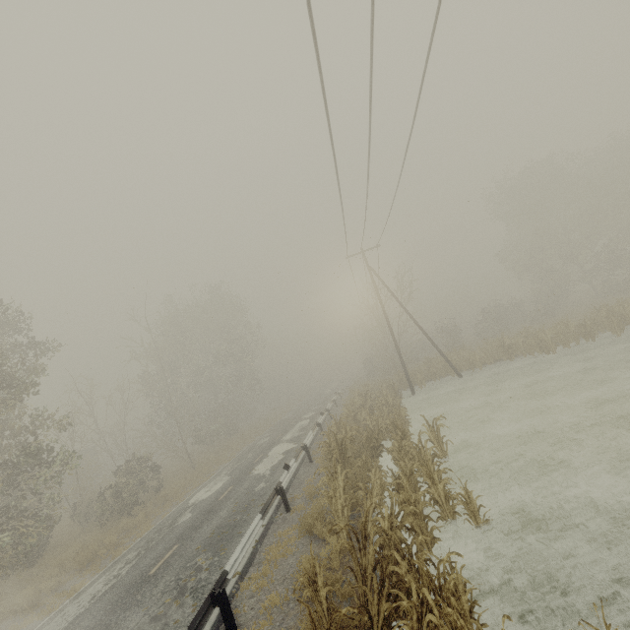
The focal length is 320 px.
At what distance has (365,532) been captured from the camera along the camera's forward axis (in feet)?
19.3

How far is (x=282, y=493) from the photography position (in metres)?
11.6

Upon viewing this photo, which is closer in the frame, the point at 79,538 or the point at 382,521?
the point at 382,521

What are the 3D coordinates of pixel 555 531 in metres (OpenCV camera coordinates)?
(5.22, 4.69, 6.84)

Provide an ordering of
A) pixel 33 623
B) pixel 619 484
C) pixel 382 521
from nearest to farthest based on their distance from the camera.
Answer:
pixel 382 521
pixel 619 484
pixel 33 623

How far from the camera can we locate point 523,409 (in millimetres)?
14156

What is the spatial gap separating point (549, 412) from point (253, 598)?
12.5 meters

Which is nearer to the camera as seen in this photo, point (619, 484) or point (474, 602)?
point (474, 602)

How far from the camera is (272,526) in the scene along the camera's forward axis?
1082cm

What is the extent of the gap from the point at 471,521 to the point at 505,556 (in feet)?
5.09

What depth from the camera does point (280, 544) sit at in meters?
9.31

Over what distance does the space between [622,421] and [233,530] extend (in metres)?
13.5

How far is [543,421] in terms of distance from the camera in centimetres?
1220

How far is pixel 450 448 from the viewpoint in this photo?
13.1 metres

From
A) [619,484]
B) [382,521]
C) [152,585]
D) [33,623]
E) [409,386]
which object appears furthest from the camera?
[409,386]

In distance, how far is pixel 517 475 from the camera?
370 inches

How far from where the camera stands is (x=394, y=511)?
699 cm
